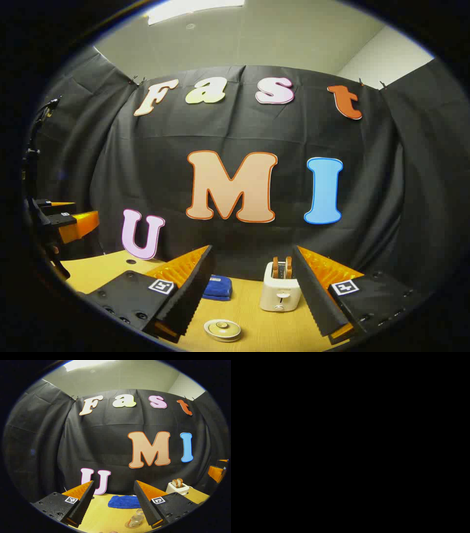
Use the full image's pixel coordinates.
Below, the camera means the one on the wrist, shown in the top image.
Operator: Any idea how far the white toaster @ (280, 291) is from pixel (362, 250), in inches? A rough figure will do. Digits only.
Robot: 18
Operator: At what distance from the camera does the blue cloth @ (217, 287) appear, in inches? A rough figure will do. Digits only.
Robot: 18
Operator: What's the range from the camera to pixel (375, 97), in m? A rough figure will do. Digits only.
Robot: 0.59
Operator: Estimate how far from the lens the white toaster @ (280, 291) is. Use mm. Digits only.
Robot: 312
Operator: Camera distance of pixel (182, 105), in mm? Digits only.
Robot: 808
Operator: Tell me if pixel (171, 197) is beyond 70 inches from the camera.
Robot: nope
